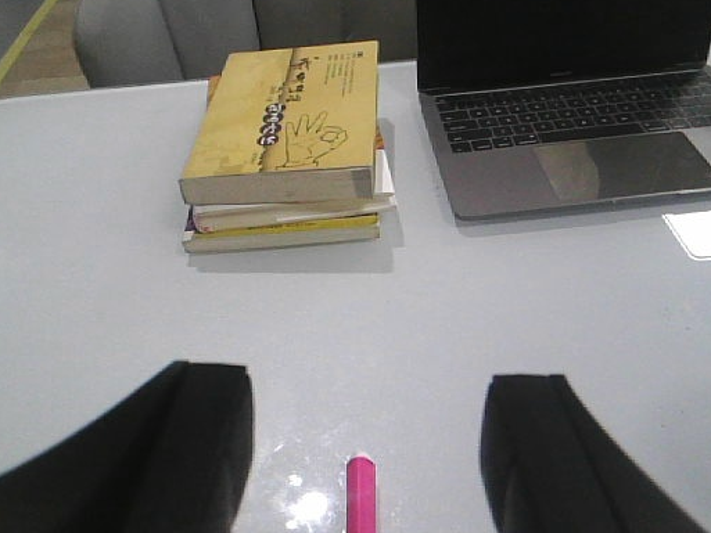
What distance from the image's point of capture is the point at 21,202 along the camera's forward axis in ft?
2.00

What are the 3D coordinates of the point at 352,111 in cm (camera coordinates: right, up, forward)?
(-0.2, 12.6, 54.9)

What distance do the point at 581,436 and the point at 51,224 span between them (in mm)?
569

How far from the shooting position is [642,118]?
0.62 metres

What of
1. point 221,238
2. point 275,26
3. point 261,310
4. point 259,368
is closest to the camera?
point 259,368

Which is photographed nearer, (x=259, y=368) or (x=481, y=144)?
(x=259, y=368)

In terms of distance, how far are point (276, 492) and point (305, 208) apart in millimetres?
220

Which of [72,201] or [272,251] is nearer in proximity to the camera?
[272,251]

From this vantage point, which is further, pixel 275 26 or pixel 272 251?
pixel 275 26

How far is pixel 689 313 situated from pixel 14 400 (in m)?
0.44

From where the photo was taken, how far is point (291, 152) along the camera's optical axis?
20.27 inches

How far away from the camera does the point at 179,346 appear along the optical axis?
467mm

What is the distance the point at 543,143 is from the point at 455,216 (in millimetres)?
124

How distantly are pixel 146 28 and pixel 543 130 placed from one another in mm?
576

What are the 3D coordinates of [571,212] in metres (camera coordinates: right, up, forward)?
(0.173, 0.043, 0.541)

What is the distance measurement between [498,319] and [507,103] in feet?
0.92

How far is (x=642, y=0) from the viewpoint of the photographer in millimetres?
653

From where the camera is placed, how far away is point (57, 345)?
0.48 meters

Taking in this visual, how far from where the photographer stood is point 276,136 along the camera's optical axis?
536mm

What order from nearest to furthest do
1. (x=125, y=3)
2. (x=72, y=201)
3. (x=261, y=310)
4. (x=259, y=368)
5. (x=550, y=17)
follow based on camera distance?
(x=259, y=368), (x=261, y=310), (x=72, y=201), (x=550, y=17), (x=125, y=3)

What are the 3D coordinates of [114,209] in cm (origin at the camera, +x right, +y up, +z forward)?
(-20.6, 4.9, 59.0)

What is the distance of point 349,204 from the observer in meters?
0.52

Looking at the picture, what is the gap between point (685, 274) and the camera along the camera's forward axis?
480mm
